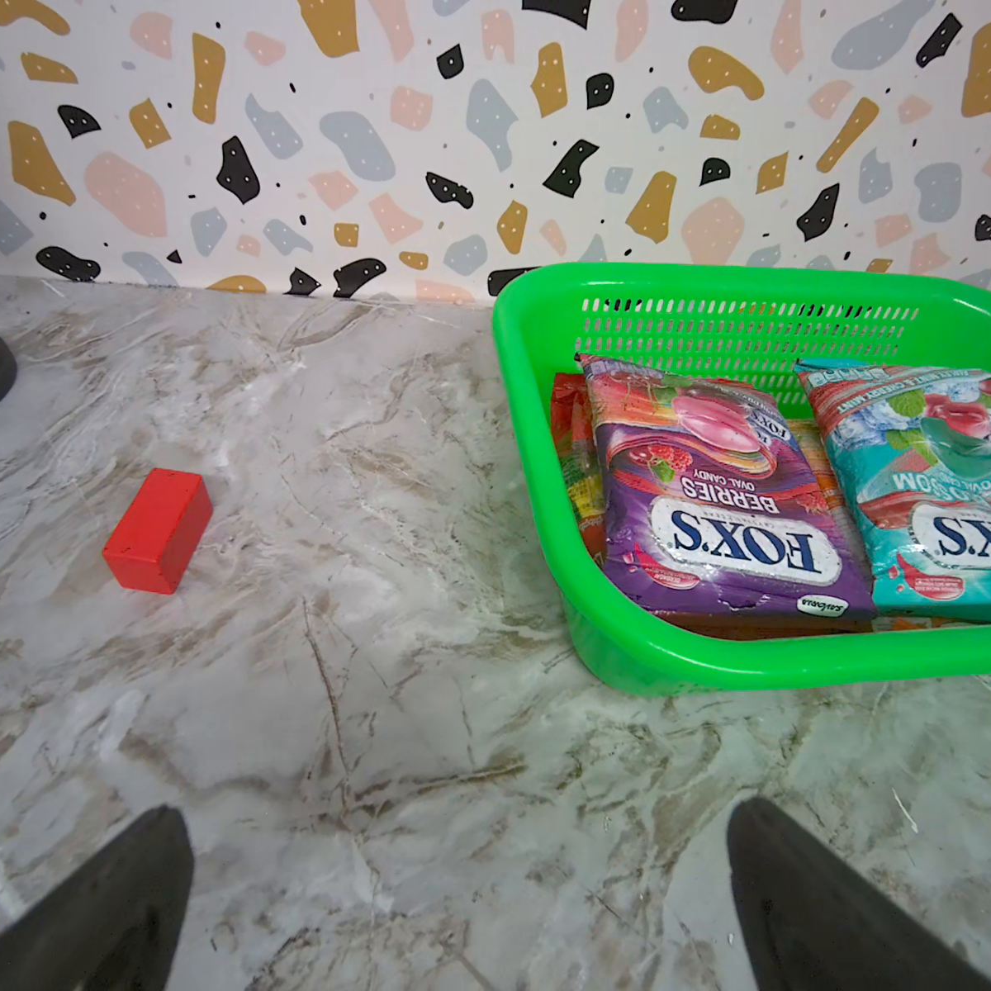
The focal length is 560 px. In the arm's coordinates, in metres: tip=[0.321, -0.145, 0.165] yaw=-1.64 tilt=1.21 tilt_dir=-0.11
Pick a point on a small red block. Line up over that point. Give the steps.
Small red block: at (149, 548)
Spot straight below the gripper: (411, 952)
Error right in the image ≈ -0.138 m
Error up in the image ≈ 0.146 m
Image right, in the arm's axes = (cos(yaw), sin(yaw)) = (cos(-1.64), sin(-1.64)) = (-0.069, -0.998)
Image up, in the arm's axes = (-sin(yaw), cos(yaw)) = (0.998, -0.069)
Move = error right × image right + error up × image up = -0.138 × (-0.069, -0.998) + 0.146 × (0.998, -0.069) = (0.155, 0.128) m
Target = tip + move = (0.321, -0.145) + (0.155, 0.128) = (0.476, -0.017) m
Distance to move = √(0.155² + 0.128²) = 0.201 m
Lined up before moving (within 0.02 m)? 0.201 ≥ 0.02, so no
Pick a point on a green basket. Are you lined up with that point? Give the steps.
Green basket: at (678, 318)
Spot straight below the gripper: (411, 952)
Error right in the image ≈ 0.150 m
Error up in the image ≈ 0.302 m
Image right, in the arm's axes = (cos(yaw), sin(yaw)) = (cos(-1.64), sin(-1.64)) = (-0.069, -0.998)
Image up, in the arm's axes = (-sin(yaw), cos(yaw)) = (0.998, -0.069)
Move = error right × image right + error up × image up = 0.150 × (-0.069, -0.998) + 0.302 × (0.998, -0.069) = (0.291, -0.171) m
Target = tip + move = (0.321, -0.145) + (0.291, -0.171) = (0.612, -0.316) m
Distance to move = √(0.291² + (-0.171)²) = 0.338 m
Lined up (within 0.02 m)? 0.338 ≥ 0.02, so no
